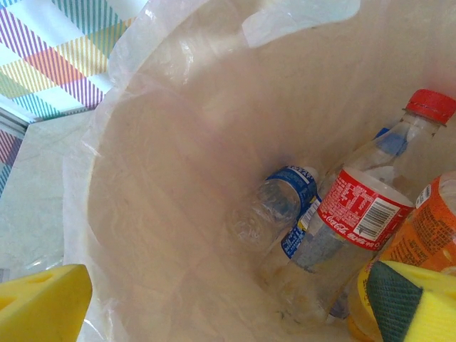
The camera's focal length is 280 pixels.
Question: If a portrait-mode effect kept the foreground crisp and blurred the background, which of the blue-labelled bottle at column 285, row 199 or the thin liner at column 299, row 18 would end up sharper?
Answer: the thin liner

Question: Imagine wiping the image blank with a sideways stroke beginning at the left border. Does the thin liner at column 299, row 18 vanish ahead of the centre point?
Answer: no

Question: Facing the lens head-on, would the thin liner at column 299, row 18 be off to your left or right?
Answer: left

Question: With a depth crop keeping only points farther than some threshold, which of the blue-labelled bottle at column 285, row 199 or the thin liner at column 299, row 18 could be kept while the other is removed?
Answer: the blue-labelled bottle

